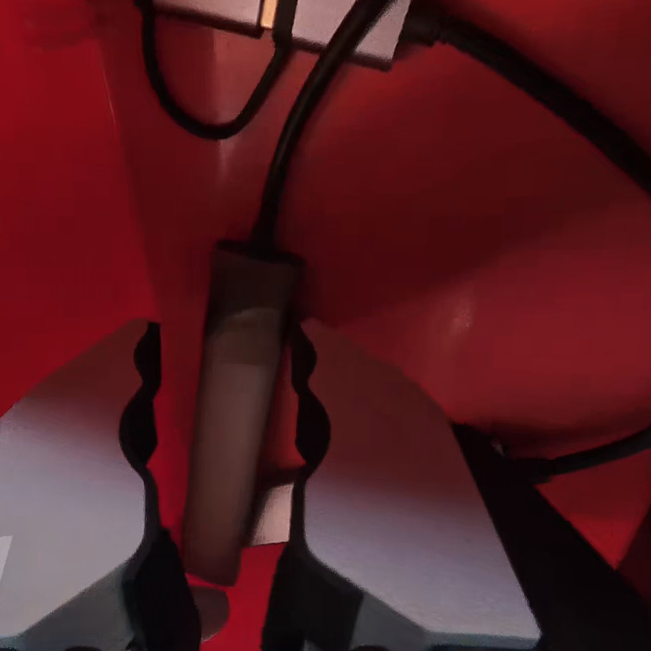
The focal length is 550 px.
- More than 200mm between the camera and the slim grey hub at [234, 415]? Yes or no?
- No.
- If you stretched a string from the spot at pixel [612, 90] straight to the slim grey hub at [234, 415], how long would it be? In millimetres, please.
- 101mm.
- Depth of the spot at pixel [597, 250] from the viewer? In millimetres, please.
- 123mm.
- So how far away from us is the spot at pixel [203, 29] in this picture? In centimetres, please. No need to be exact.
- 11cm.
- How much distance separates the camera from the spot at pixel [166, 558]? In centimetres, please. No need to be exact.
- 7cm.
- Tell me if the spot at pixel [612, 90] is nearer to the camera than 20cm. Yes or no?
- Yes.
